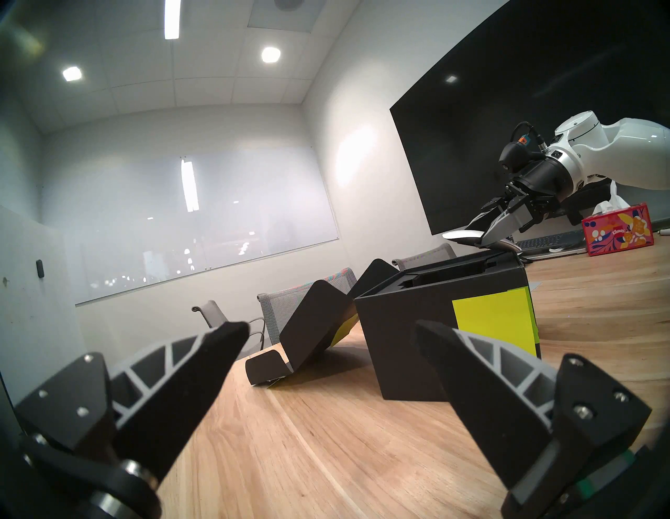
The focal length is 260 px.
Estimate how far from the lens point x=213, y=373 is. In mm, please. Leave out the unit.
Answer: 84
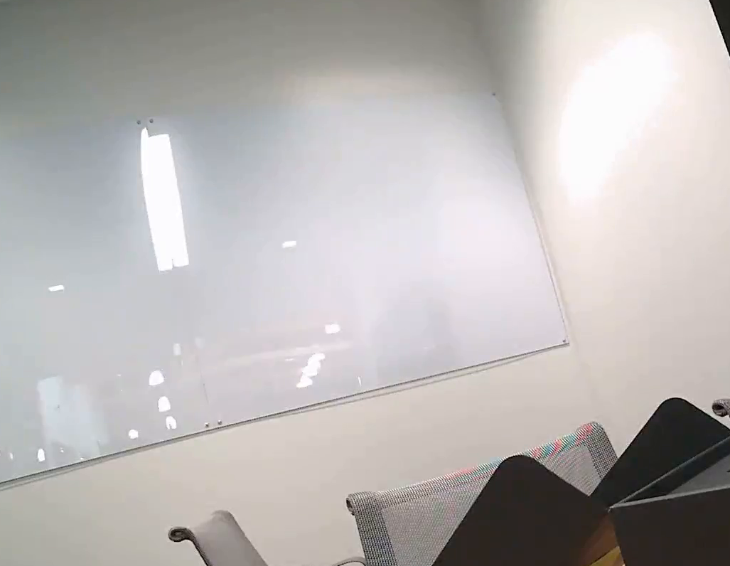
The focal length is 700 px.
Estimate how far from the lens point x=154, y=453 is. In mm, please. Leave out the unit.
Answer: 2527
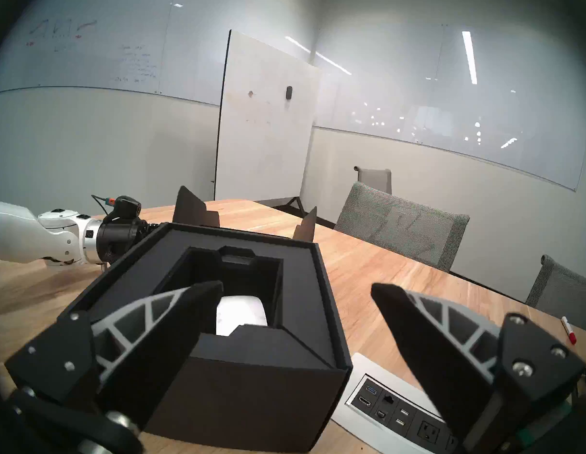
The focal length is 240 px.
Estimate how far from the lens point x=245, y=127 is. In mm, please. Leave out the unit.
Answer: 2040
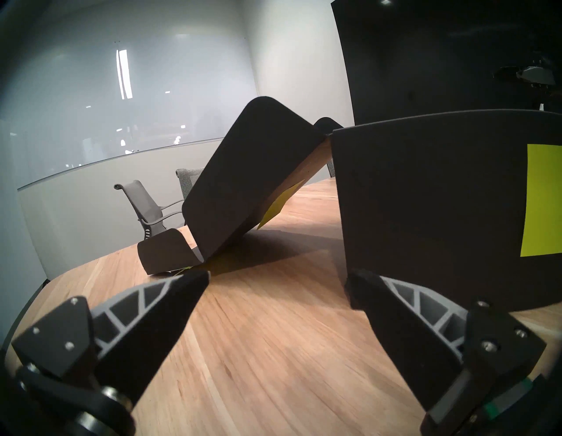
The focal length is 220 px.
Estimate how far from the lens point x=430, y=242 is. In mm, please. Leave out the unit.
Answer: 134
